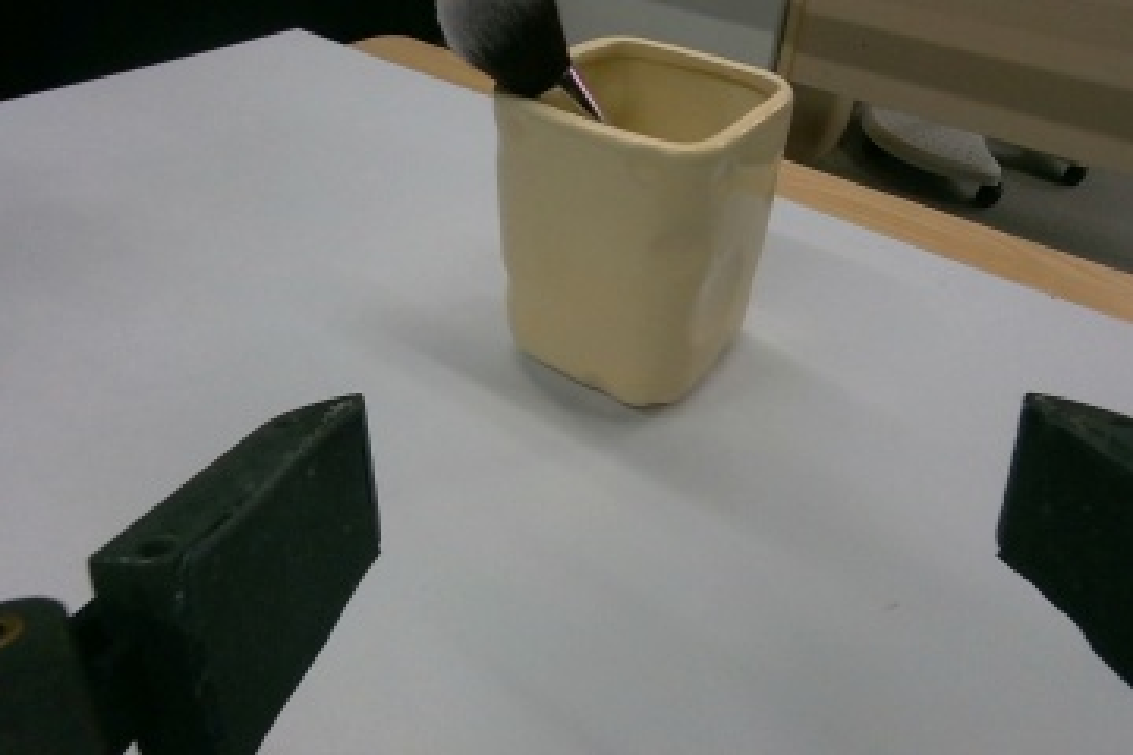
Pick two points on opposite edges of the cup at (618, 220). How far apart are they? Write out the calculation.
True size ≈ 13.0 cm
Edges: (584, 381), (655, 46)
Apparent size = √((655 − 584)² + (381 − 46)²) = 342 px
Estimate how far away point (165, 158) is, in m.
0.397
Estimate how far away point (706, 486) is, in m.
0.244
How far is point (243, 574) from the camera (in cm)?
6.2
